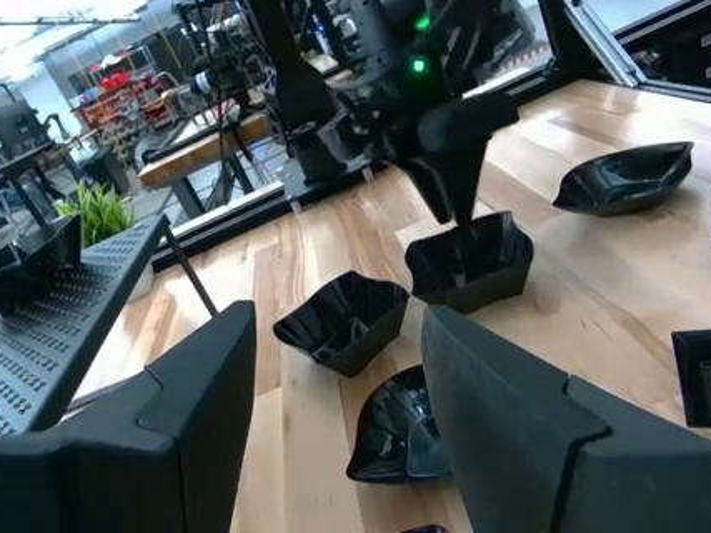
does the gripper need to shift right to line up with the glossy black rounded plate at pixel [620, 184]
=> yes
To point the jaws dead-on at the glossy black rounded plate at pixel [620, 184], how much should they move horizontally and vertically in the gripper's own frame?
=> right by 0.238 metres; down by 0.048 metres
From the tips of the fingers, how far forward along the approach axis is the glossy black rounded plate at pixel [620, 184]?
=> 0.311 metres
